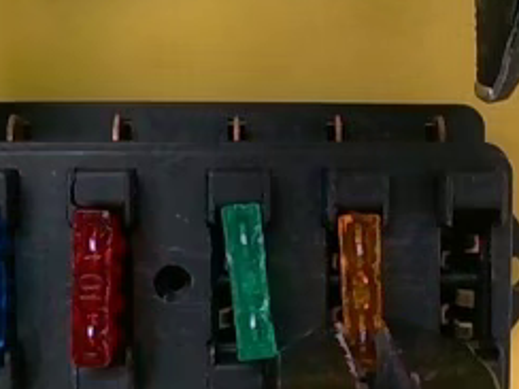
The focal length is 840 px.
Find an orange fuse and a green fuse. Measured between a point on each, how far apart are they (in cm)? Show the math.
Orange fuse: at (360, 230), depth ≈ 11.3 cm
Green fuse: at (241, 220), depth ≈ 11.2 cm
Offset across the image ≈ 1.6 cm
Depth offset = 11.3 - 11.2 = 0.1 cm
Distance = √(offset across the image² + depth offset²) = √(1.6² + 0.1²) = 1.6 cm
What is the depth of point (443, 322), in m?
0.120
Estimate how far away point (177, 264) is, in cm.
11.5
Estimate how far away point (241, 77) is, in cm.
13.7
